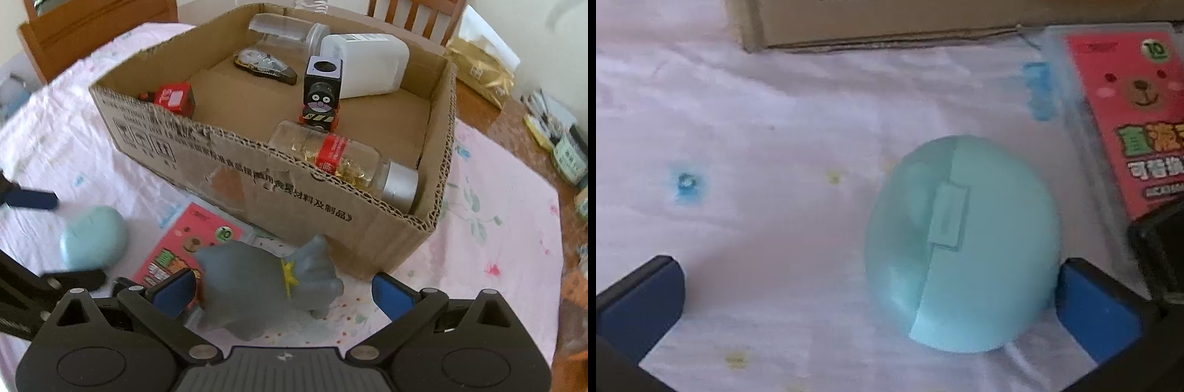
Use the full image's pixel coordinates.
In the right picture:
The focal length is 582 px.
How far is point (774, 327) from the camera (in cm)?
14.4
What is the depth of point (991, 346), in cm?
13.1
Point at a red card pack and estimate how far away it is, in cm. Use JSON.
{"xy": [1150, 118], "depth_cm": 17.2}
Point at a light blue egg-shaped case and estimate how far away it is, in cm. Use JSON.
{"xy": [959, 242], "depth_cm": 13.2}
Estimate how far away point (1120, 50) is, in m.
0.187
